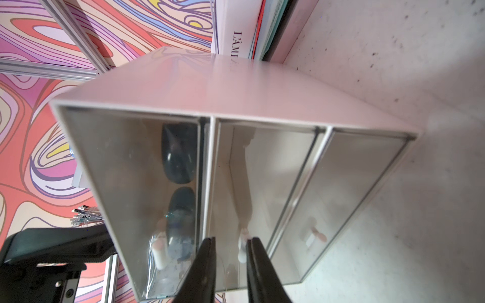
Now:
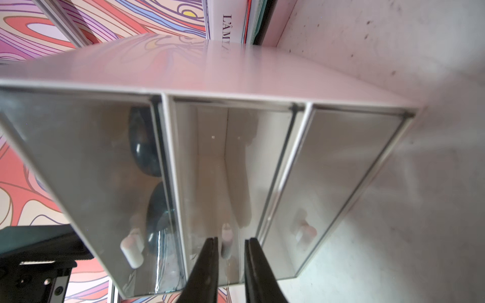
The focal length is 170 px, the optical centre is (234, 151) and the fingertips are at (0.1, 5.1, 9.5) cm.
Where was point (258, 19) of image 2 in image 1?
[269, 39]
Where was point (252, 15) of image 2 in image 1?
[262, 34]
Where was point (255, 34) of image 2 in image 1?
[265, 51]
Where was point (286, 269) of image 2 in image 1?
[291, 275]
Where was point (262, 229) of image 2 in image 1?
[275, 238]
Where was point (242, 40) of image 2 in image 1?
[250, 55]
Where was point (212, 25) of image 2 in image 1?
[222, 40]
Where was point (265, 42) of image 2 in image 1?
[273, 58]
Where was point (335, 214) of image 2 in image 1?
[342, 223]
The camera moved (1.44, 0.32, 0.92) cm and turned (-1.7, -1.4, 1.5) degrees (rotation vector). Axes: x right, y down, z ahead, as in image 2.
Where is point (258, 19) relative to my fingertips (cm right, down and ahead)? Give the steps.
Same point in image 1: (269, 39)
Lens distortion: small
With the camera's turn undone = (269, 39) rotated by (1.7, 1.4, -1.5) degrees = (271, 30)
Shift in x = 271 - 258 = 13 px
Pixels from centre = 271 - 234 = 37 px
Depth = (focal length * move right - pixels from centre * move ahead) / shift = (170 * 1.44 - 37 * 0.92) / 13 = (244.8 - 34.04) / 13 = 210.76 / 13 = 16.2 cm
Right of the camera: about 2.3 cm
Down from the camera: about -11.7 cm
From the fingertips = (right, down, depth) - fingertips = (2.3, -11.7, 16.2) - (0.1, 5.1, 9.5) = (2.2, -16.8, 6.7) cm
Would closing now pinch that exact spot? no
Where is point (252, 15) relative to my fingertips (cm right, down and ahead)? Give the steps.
Same point in image 1: (262, 34)
Lens distortion: small
With the camera's turn undone = (262, 34) rotated by (1.7, 1.4, -1.5) degrees = (264, 25)
Shift in x = 264 - 252 = 12 px
Pixels from centre = 264 - 234 = 30 px
Depth = (focal length * move right - pixels from centre * move ahead) / shift = (170 * 1.44 - 30 * 0.92) / 12 = (244.8 - 27.6) / 12 = 217.2 / 12 = 18.1 cm
Right of the camera: about 1.9 cm
Down from the camera: about -13.5 cm
From the fingertips = (right, down, depth) - fingertips = (1.9, -13.5, 18.1) - (0.1, 5.1, 9.5) = (1.8, -18.6, 8.6) cm
Would closing now pinch that exact spot? no
